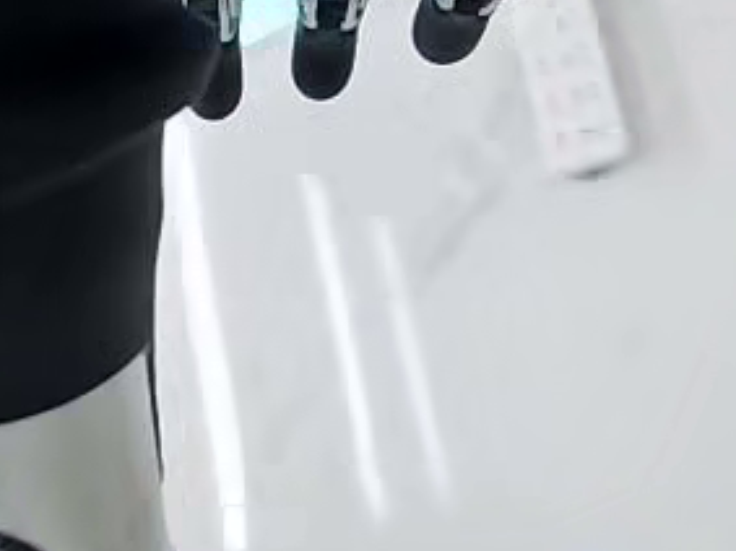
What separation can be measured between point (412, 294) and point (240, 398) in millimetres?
189

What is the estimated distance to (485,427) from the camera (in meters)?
0.667

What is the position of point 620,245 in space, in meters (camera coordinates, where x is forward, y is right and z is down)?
(0.652, 0.179, -0.022)

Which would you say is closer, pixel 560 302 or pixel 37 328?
pixel 37 328

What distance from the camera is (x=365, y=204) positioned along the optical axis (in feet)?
2.380

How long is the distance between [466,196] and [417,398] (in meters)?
0.173

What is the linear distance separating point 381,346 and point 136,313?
641 millimetres

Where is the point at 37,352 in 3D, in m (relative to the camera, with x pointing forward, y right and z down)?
(0.059, -0.026, 0.006)

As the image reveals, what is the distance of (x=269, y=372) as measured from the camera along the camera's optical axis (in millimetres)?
736

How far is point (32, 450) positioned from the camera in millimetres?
63

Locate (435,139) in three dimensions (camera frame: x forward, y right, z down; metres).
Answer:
(0.710, 0.054, -0.116)

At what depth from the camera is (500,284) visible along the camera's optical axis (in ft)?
2.225

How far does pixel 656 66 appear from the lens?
657mm

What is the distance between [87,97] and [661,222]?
0.634 metres

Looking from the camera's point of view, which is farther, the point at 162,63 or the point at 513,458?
the point at 513,458

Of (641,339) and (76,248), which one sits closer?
(76,248)

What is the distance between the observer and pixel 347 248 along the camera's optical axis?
72.7 centimetres

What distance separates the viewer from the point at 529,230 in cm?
67.4

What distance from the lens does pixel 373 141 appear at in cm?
72.9

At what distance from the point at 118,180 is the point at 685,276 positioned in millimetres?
623
